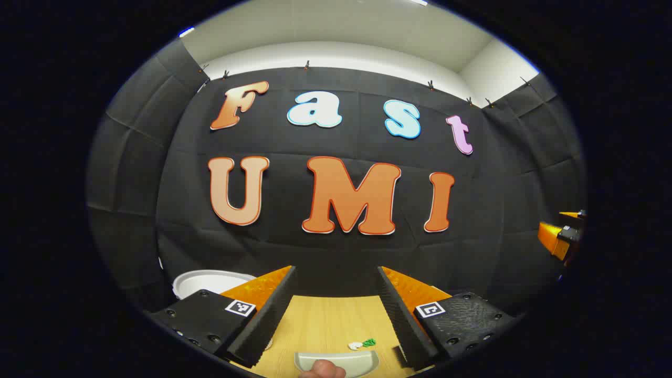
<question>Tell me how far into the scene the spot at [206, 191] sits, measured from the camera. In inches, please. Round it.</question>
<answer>23 inches</answer>
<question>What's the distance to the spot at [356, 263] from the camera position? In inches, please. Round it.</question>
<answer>25 inches</answer>
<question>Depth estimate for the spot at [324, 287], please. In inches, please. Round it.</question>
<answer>25 inches</answer>
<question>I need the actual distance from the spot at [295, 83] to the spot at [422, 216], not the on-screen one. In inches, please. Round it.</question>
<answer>37 inches</answer>
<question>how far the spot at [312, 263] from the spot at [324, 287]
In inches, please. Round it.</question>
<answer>6 inches</answer>
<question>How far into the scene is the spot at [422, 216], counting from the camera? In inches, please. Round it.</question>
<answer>26 inches</answer>
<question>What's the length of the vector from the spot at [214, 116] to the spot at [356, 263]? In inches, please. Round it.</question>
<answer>41 inches</answer>
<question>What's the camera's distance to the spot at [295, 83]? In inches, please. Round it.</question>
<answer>26 inches</answer>
